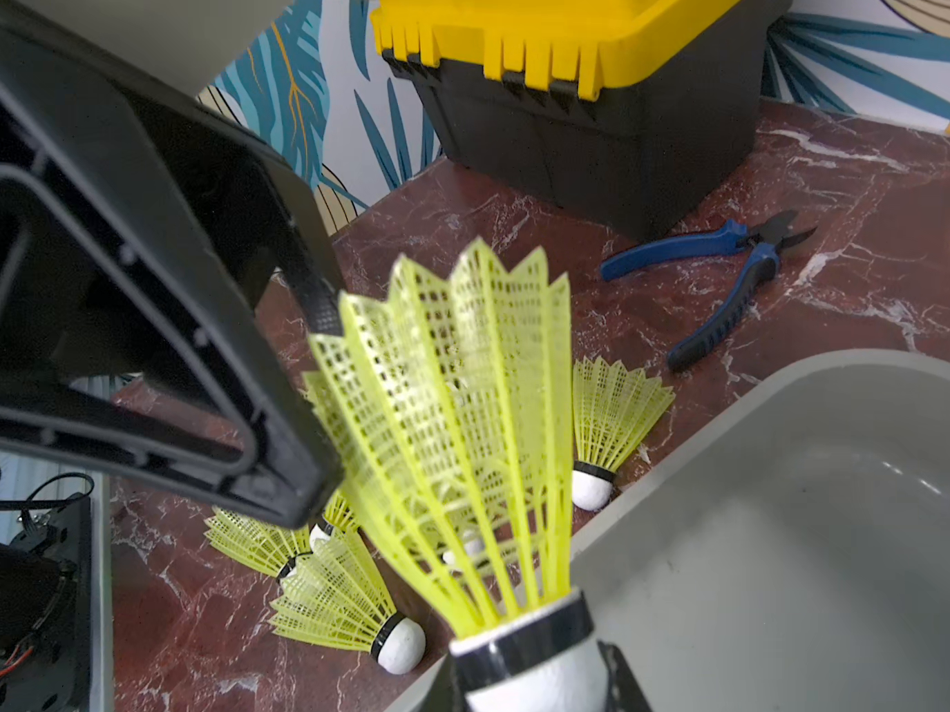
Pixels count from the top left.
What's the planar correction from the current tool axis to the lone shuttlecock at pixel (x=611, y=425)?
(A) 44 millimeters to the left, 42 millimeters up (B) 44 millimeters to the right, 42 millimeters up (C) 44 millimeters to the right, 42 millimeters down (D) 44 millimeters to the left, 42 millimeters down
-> C
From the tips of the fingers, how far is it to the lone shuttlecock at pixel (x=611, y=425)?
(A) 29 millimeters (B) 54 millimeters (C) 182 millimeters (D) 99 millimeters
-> C
